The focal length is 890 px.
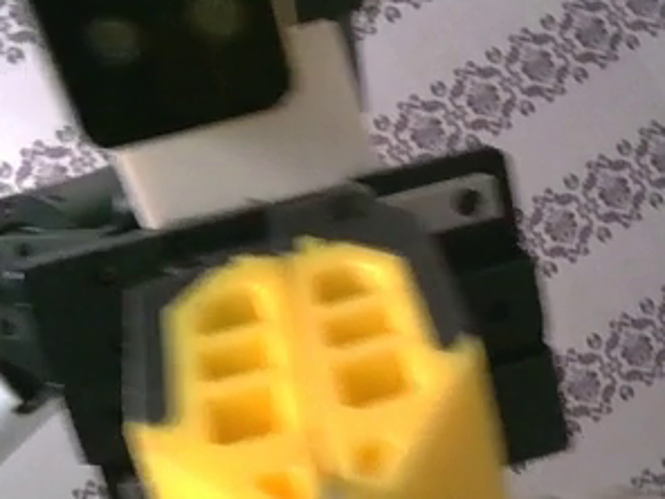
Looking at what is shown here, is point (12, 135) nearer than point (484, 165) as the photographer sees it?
No

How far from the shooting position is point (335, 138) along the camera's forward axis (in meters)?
0.183

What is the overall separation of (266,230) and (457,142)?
0.639 m

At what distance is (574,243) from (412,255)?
2.239 ft

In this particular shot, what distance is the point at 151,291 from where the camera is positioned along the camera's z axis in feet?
0.512

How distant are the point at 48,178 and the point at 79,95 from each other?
0.648 metres

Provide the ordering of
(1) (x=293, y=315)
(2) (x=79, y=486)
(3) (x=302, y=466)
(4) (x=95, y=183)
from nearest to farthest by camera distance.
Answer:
(3) (x=302, y=466) → (1) (x=293, y=315) → (4) (x=95, y=183) → (2) (x=79, y=486)

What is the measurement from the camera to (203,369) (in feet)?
0.451

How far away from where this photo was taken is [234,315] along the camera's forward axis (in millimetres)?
148

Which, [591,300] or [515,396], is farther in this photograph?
[591,300]

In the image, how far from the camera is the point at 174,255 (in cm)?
17.5

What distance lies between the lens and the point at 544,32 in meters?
0.804

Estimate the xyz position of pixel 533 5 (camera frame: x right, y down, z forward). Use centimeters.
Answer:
(18.5, -22.3, 80.4)

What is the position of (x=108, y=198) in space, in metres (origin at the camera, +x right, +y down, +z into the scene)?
(-0.071, -0.016, 0.289)

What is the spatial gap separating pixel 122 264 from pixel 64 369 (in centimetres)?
2.4

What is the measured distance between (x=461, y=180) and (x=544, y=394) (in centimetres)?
4.9

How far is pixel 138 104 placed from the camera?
0.534 feet

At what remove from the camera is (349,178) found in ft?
0.617

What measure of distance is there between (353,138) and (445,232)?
2.8 centimetres

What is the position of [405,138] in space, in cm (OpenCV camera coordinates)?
(6.6, -9.9, 79.4)

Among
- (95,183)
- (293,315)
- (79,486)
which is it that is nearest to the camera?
(293,315)

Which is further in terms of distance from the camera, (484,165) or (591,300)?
(591,300)

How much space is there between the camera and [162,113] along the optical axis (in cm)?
16.5
